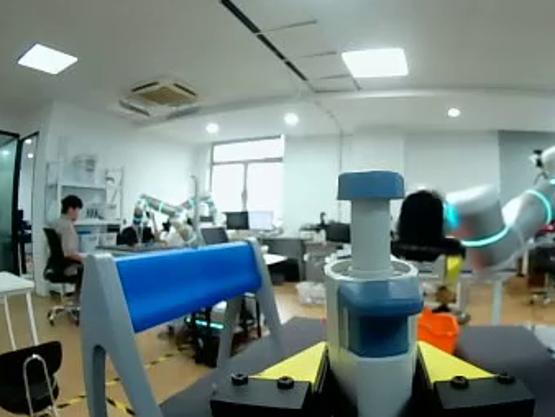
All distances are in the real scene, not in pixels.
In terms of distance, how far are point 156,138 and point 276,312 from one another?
230.78 inches

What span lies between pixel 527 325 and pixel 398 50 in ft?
9.578

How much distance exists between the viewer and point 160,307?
1.040 feet

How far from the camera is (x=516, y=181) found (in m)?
4.620

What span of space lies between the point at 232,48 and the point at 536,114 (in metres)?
4.014

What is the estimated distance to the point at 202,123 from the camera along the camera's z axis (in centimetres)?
547.0

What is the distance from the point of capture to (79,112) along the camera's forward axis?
4.310 m

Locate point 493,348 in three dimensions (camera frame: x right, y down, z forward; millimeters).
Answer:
(480, 332, 644)

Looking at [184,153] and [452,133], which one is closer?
[452,133]

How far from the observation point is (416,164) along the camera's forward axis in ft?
17.218

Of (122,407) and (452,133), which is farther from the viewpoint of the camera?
(452,133)

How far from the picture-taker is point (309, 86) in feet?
13.386

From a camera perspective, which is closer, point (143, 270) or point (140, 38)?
point (143, 270)

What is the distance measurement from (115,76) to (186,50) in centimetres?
110.1

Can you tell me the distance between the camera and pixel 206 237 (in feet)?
8.156

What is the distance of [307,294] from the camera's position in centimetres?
405.1

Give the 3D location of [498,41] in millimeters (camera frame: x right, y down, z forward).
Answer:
(1867, -1546, 2399)
